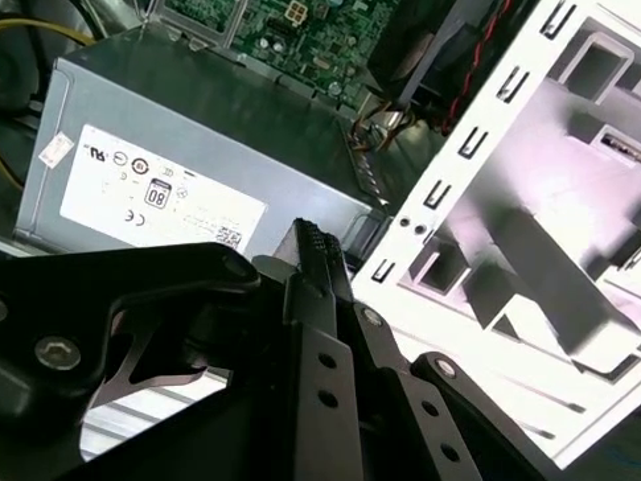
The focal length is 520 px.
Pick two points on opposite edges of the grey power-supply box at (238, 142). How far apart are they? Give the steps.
Physical size ≈ 14.8 cm
Opposite edges: (38, 136), (347, 146)
Apparent size = √((347 - 38)² + (146 - 136)²) = 309 px
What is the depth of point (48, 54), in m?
0.329
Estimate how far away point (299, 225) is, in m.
0.162
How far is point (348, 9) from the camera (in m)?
0.302
